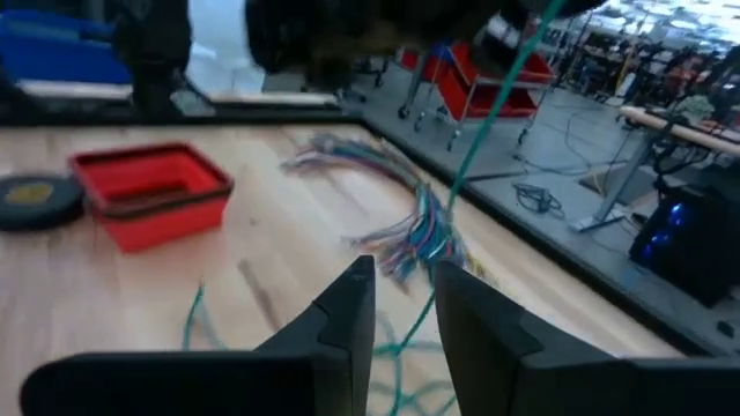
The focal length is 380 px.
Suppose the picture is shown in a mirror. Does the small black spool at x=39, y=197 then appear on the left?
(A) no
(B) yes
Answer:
(A)
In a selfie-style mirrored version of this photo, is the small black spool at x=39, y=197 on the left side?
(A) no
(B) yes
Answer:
(A)
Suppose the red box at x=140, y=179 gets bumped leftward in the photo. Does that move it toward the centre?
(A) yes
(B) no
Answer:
(B)
